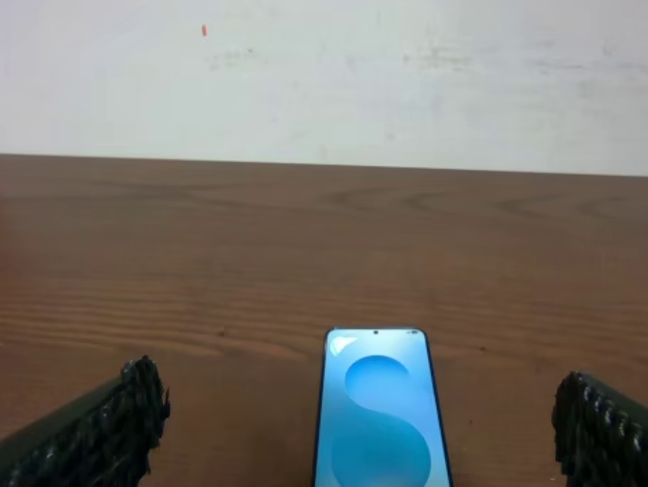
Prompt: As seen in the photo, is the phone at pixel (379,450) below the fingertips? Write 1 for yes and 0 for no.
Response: 1.

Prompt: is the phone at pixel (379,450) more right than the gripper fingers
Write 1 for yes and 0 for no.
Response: 1

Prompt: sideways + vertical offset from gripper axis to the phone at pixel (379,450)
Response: The gripper should go 0.5 inches to the right and 6.0 inches down.

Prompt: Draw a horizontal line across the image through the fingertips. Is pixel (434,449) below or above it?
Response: Pixel (434,449) appears below the fingertips in the image.

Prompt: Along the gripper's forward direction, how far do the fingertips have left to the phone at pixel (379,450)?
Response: Around 4.2 inches to go.

